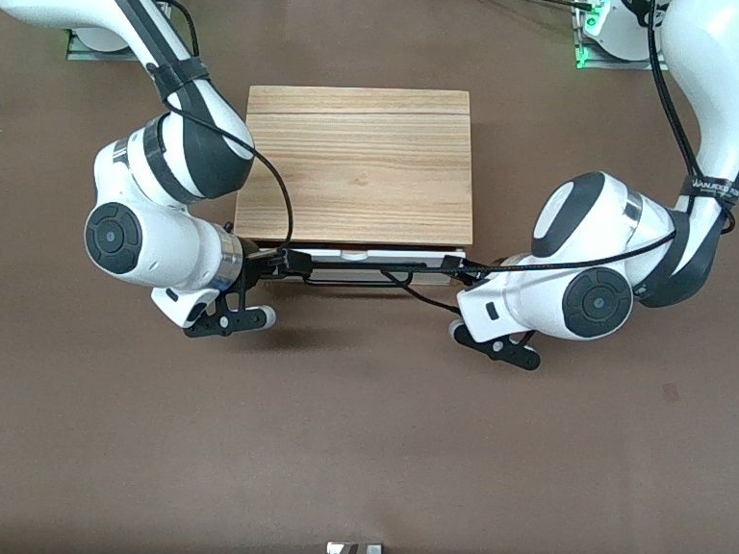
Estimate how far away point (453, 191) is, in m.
0.93
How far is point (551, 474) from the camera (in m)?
1.00
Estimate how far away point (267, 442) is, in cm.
102.3
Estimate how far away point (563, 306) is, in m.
0.59
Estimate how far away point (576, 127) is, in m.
1.21
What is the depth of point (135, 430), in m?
1.03
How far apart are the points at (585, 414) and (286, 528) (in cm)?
51.7
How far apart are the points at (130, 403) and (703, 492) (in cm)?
93.7
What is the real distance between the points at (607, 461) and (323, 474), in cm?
45.7
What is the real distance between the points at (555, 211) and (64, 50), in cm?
109.8
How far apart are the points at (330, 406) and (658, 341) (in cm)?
56.9
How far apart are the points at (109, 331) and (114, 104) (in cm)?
46.1
